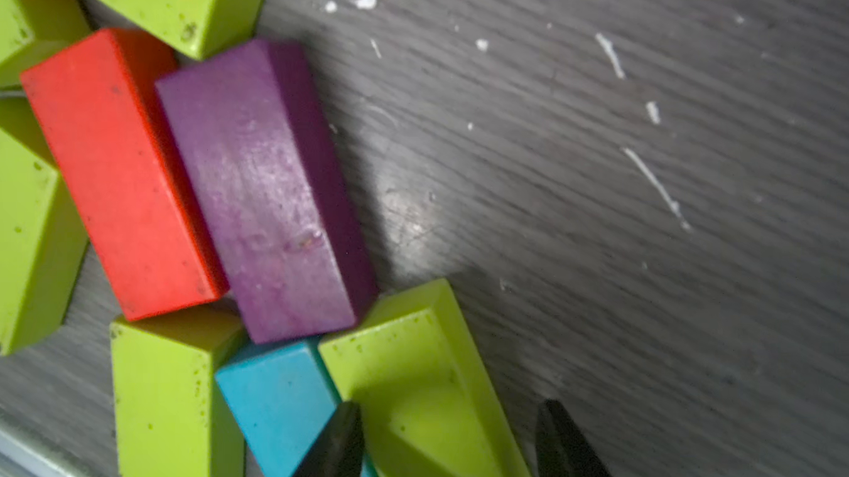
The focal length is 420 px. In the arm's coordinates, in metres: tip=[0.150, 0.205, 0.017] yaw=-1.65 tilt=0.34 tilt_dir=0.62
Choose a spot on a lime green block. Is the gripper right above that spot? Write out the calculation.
Lime green block: pixel (432, 386)
Where the gripper would land: (459, 420)
Offset right in the picture ≈ -0.005 m
Offset up in the picture ≈ 0.010 m
Picture right, in the arm's axes = (cos(yaw), sin(yaw)) = (cos(-1.65), sin(-1.65)) = (-0.079, -0.997)
Picture up, in the arm's axes = (-sin(yaw), cos(yaw)) = (0.997, -0.079)
Move = offset right × picture right + offset up × picture up = -0.005 × (-0.079, -0.997) + 0.010 × (0.997, -0.079) = (0.010, 0.004) m
Goal = tip + move = (0.150, 0.205) + (0.010, 0.004) = (0.160, 0.209) m
Length of the move = √(0.010² + 0.004²) = 0.011 m
Lined up (within 0.02 m)? 0.011 < 0.02, so yes
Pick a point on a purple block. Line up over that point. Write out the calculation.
Purple block: pixel (269, 191)
Where the gripper would land: (459, 420)
Offset right in the picture ≈ -0.040 m
Offset up in the picture ≈ 0.048 m
Picture right, in the arm's axes = (cos(yaw), sin(yaw)) = (cos(-1.65), sin(-1.65)) = (-0.079, -0.997)
Picture up, in the arm's axes = (-sin(yaw), cos(yaw)) = (0.997, -0.079)
Move = offset right × picture right + offset up × picture up = -0.040 × (-0.079, -0.997) + 0.048 × (0.997, -0.079) = (0.051, 0.036) m
Goal = tip + move = (0.150, 0.205) + (0.051, 0.036) = (0.201, 0.241) m
Length of the move = √(0.051² + 0.036²) = 0.062 m
Lined up before the move (within 0.02 m)? 0.062 ≥ 0.02, so no
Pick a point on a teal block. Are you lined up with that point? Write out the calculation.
Teal block: pixel (274, 386)
Where the gripper would land: (459, 420)
Offset right in the picture ≈ -0.044 m
Offset up in the picture ≈ 0.002 m
Picture right, in the arm's axes = (cos(yaw), sin(yaw)) = (cos(-1.65), sin(-1.65)) = (-0.079, -0.997)
Picture up, in the arm's axes = (-sin(yaw), cos(yaw)) = (0.997, -0.079)
Move = offset right × picture right + offset up × picture up = -0.044 × (-0.079, -0.997) + 0.002 × (0.997, -0.079) = (0.005, 0.044) m
Goal = tip + move = (0.150, 0.205) + (0.005, 0.044) = (0.155, 0.249) m
Length of the move = √(0.005² + 0.044²) = 0.044 m
Lined up (within 0.02 m)? 0.044 ≥ 0.02, so no
